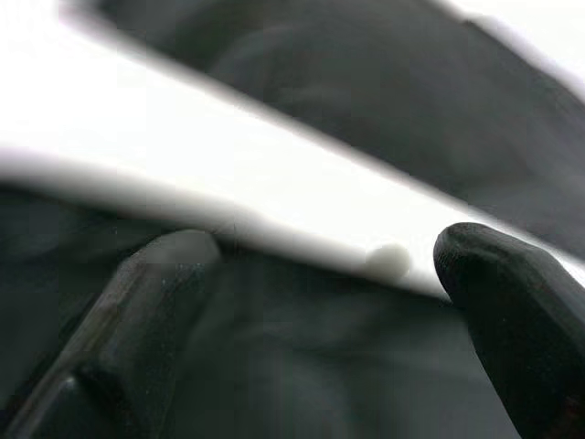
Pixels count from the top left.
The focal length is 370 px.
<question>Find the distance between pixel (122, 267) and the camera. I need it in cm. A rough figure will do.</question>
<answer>7 cm</answer>
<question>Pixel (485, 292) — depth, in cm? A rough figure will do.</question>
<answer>8 cm</answer>
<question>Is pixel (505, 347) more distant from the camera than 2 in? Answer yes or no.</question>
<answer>yes</answer>
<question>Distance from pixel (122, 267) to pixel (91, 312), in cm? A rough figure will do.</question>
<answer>1 cm</answer>
